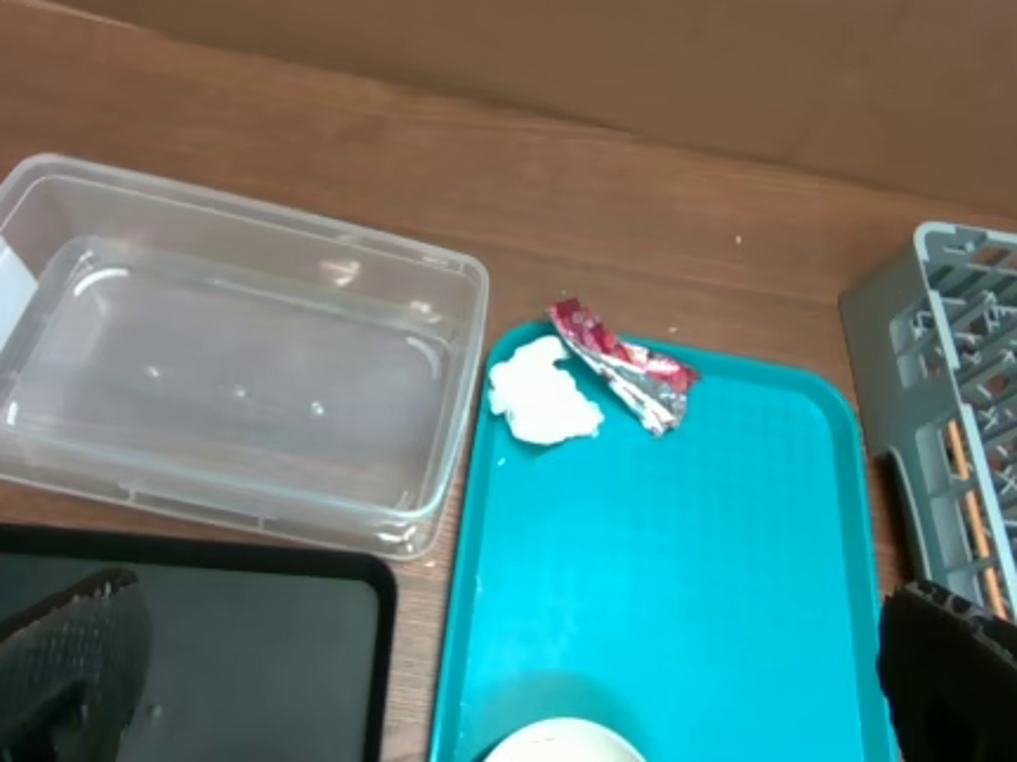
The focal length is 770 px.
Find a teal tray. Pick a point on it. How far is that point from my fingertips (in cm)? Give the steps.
Where the fingertips would meet: at (511, 611), depth: about 9.5 cm
Teal tray: at (666, 595), depth: about 53.5 cm
Forward = object depth - fingertip depth = 53.5 - 9.5 = 44.0 cm
Right of the fingertips: about 10.4 cm
Down from the fingertips: about 14.5 cm
Straight-line distance = sqrt(forward^2 + right^2 + down^2) = sqrt(44.0^2 + 10.4^2 + 14.5^2) = 47.5 cm
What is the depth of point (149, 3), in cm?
68.7
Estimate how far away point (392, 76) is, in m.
0.72
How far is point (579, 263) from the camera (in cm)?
66.1
